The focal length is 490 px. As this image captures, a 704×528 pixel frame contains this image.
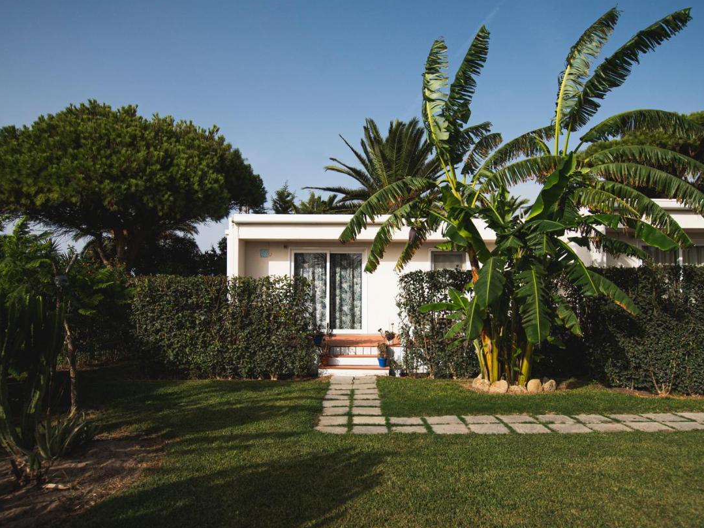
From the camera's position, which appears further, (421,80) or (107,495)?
(421,80)

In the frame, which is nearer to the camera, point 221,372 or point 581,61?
point 581,61

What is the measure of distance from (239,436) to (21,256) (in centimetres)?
408

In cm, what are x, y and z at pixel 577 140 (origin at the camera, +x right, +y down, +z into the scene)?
(383, -210, 827)

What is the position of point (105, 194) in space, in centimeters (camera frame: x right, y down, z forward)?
(-836, -236, 1688)

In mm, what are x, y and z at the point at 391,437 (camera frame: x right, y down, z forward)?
(477, 2076, 5834)

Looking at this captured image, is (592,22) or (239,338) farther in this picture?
(239,338)

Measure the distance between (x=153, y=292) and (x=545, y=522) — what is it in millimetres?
8745

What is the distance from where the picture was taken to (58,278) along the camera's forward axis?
20.4ft

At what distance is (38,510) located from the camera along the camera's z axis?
3911 mm

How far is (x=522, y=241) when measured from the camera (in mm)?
7685

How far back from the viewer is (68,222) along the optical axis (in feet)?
63.4

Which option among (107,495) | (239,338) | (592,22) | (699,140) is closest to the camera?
(107,495)

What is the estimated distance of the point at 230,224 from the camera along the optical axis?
12.3 metres

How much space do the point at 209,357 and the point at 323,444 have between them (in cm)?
517

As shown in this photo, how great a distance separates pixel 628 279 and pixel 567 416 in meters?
3.06

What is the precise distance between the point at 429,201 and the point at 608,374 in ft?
14.7

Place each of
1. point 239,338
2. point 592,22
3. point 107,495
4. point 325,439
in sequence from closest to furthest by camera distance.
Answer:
point 107,495 < point 325,439 < point 592,22 < point 239,338

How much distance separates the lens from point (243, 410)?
728 centimetres

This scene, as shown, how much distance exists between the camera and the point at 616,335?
8.49 metres

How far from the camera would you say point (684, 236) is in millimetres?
7338

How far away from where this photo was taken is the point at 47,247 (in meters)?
7.30

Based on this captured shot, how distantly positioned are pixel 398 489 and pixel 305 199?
28240mm
